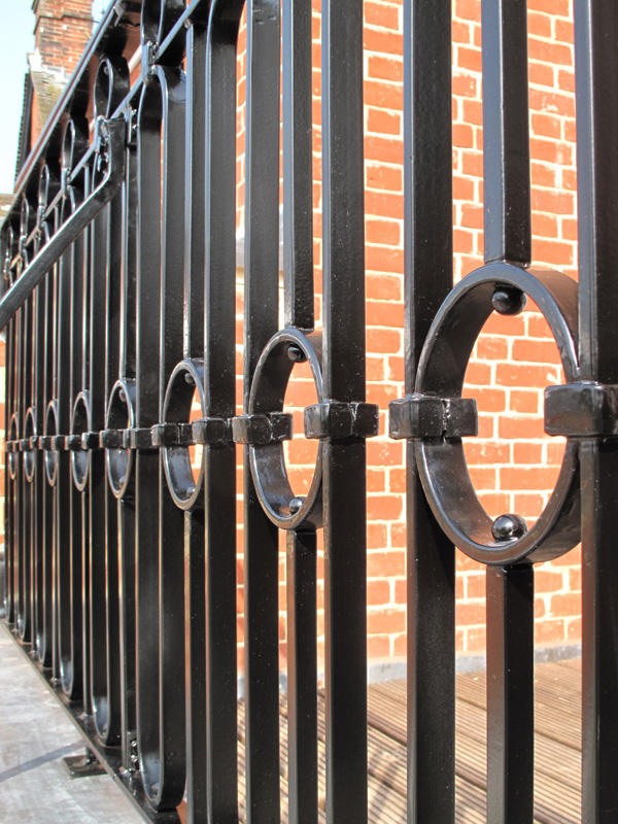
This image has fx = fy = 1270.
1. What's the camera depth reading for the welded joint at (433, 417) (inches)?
approx. 20.7 in
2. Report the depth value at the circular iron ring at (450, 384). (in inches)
approx. 20.9 in
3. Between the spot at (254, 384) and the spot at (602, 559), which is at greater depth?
the spot at (254, 384)
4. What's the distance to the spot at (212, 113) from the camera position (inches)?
approx. 29.5 in
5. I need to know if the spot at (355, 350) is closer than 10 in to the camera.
no
